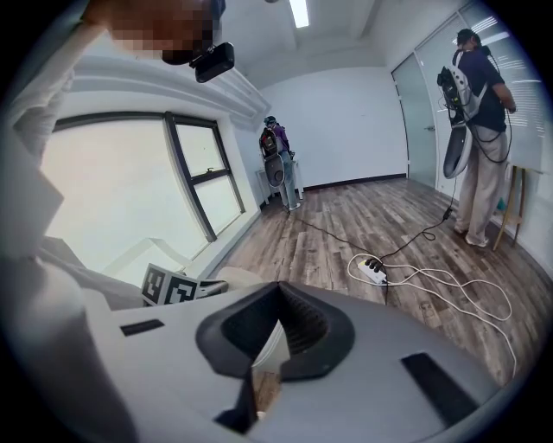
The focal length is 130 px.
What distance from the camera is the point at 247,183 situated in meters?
2.174

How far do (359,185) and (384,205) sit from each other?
1.127 meters

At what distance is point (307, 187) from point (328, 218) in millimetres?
1537

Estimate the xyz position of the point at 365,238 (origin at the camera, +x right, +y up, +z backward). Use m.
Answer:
(0.806, -0.191, -1.058)

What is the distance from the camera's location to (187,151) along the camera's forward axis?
1.371 metres

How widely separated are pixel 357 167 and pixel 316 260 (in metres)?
2.454

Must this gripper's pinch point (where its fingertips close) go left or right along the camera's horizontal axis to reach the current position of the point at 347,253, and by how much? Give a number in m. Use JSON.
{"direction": "right", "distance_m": 0.584}

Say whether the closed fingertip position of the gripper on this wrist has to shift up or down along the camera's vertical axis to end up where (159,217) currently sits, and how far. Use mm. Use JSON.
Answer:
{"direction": "up", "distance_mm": 53}

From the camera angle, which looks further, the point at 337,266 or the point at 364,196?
the point at 364,196

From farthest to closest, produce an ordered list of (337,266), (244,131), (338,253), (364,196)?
1. (244,131)
2. (364,196)
3. (338,253)
4. (337,266)

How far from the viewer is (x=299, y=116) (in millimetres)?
2288

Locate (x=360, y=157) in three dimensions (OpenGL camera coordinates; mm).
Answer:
(1751, 1254, -2325)

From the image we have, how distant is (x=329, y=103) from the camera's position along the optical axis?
2.004 meters

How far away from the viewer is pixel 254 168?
8.110 ft

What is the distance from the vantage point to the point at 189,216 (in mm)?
1410

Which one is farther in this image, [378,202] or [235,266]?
[378,202]

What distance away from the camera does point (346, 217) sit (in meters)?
1.472

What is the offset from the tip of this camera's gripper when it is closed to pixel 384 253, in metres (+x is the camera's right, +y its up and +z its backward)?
(0.844, -0.226, -0.730)

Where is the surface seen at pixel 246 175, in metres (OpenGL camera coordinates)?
(-0.522, 0.722, -2.126)

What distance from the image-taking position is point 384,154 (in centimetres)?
212.3

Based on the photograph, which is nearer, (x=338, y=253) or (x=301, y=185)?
(x=338, y=253)

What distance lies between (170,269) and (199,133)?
1830 mm

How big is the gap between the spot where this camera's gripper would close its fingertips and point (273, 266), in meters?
1.040

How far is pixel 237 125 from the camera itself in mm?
2008

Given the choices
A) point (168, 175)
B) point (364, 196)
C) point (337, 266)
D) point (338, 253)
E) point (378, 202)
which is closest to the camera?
point (337, 266)

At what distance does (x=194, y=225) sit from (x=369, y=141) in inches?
134.12

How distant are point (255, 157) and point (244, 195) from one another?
2.925 feet
